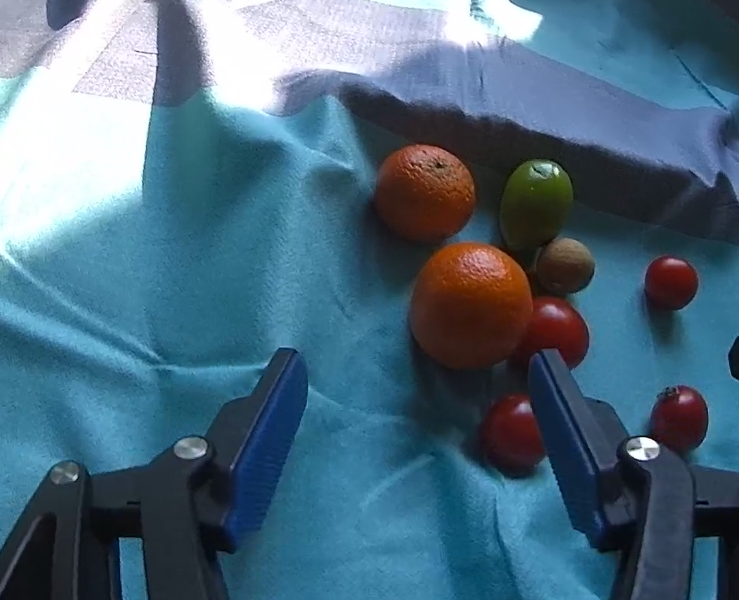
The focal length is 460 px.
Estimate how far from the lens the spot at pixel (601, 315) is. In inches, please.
7.8 in
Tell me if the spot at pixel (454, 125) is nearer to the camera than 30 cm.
yes
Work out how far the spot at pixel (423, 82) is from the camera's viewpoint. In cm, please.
21.4 cm
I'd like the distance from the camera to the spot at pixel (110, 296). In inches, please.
6.4 in
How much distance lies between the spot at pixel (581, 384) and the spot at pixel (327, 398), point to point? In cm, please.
10.7 cm
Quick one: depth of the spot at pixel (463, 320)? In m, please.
0.145 m
